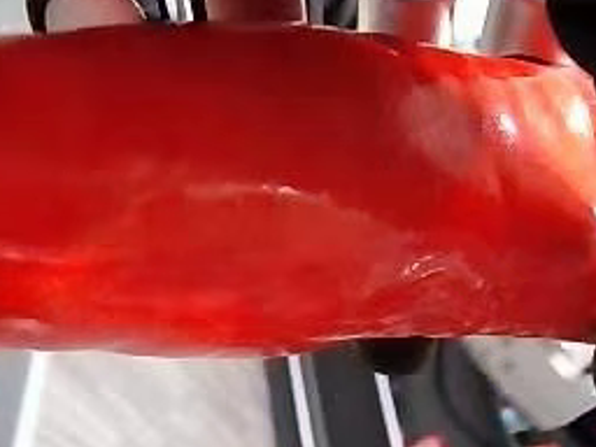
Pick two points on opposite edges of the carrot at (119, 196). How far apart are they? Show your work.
True size ≈ 4.2 cm
Opposite edges: (119, 31), (119, 350)
Size in pixels = 350 - 31 = 319 px
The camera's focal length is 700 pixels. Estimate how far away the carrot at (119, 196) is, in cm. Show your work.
Distance from the camera = focal length × true size / size in pixels = 700 × 4.2 / 319 = 9.2 cm
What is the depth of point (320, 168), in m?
0.096
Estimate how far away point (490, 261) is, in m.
0.109
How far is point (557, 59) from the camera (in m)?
0.150
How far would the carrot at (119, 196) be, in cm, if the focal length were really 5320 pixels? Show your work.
Distance from the camera = focal length × true size / size in pixels = 5320 × 4.2 / 319 = 70.0 cm
